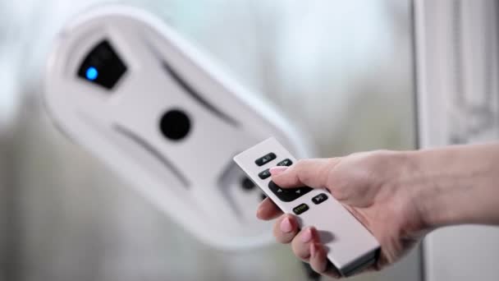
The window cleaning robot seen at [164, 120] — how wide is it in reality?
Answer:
124 mm
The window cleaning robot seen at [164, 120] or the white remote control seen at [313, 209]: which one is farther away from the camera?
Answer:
The window cleaning robot
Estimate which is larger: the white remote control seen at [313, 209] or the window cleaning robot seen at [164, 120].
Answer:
The window cleaning robot
